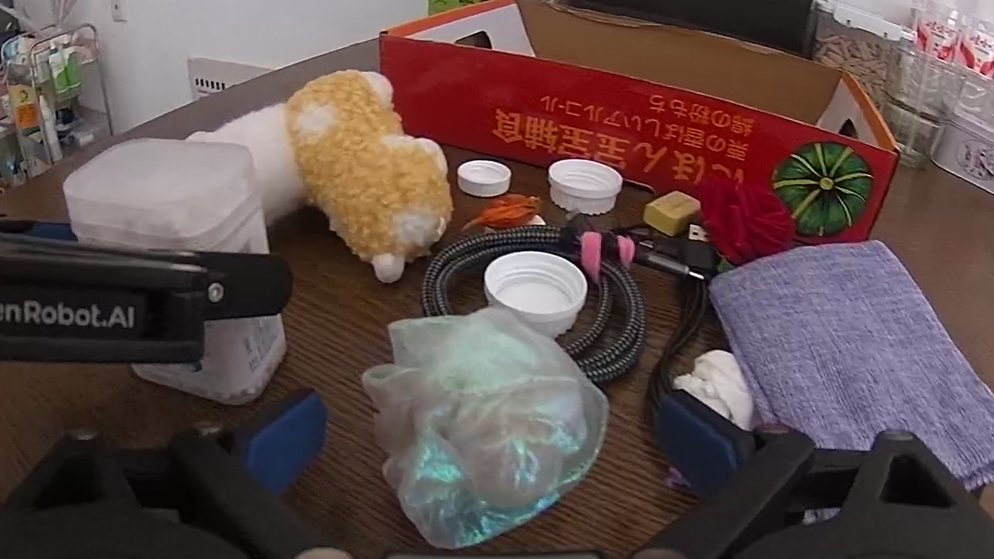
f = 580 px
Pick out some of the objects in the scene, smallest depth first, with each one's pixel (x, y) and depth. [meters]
- iridescent plastic bag: [483, 422]; 0.133 m
- white plastic lid: [149, 193]; 0.147 m
- white plastic lid: [548, 292]; 0.223 m
- black braided hose: [616, 289]; 0.237 m
- plush toy: [339, 146]; 0.245 m
- red rose: [745, 223]; 0.253 m
- white plastic lid: [585, 186]; 0.307 m
- white plastic lid: [481, 179]; 0.312 m

